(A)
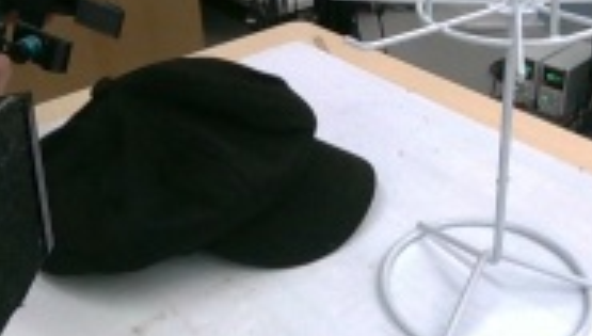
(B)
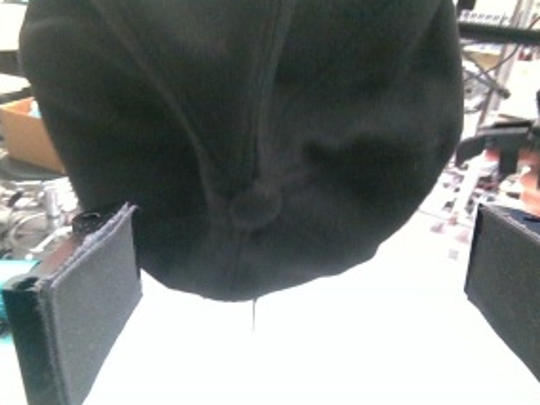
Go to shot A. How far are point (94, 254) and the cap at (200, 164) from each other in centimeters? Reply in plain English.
The 3D distance between point (94, 254) and the cap at (200, 164) comes to 8.9 centimeters.
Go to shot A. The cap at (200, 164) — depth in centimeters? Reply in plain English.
The camera sees the cap at (200, 164) at a depth of 47.2 centimeters.
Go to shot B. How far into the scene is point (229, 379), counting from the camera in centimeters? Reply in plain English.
The scene depth at point (229, 379) is 41.9 centimeters.
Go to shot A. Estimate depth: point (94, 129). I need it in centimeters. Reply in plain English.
The distance from the camera to point (94, 129) is 49.7 centimeters.
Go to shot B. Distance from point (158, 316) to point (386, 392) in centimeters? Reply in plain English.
The estimated distance from point (158, 316) to point (386, 392) is 26.7 centimeters.
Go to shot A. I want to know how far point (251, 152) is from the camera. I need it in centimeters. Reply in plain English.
From where the picture was taken, point (251, 152) is about 48.6 centimeters away.
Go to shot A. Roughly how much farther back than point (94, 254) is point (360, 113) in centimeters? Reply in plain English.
The depth of point (360, 113) exceeds that of point (94, 254) by 24.0 centimeters.
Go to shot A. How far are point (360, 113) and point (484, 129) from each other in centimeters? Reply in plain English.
The distance from point (360, 113) to point (484, 129) is 12.2 centimeters.
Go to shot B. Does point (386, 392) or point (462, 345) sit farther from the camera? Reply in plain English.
Out of point (386, 392) and point (462, 345), the one further from the camera is point (462, 345).
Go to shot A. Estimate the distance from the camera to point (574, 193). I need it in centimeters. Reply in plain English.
Point (574, 193) lies at roughly 55.2 centimeters from the camera.
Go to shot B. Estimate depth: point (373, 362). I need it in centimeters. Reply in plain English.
The estimated depth of point (373, 362) from the camera is 46.2 centimeters.
